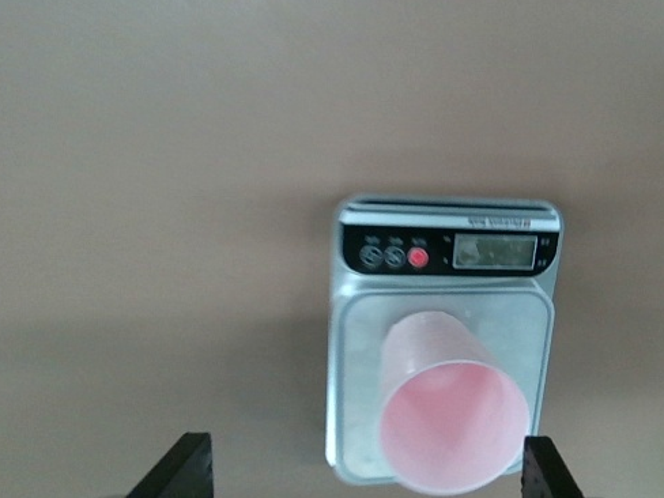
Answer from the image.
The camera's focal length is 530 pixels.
1. The small grey scale at (500, 327) sideways from the fingers: how far? I need it in cm. Use signs: + is right.
7.3
2. Is the small grey scale at (500, 327) still farther away than 10 centimeters along the line the tool tip is pointing?
Yes.
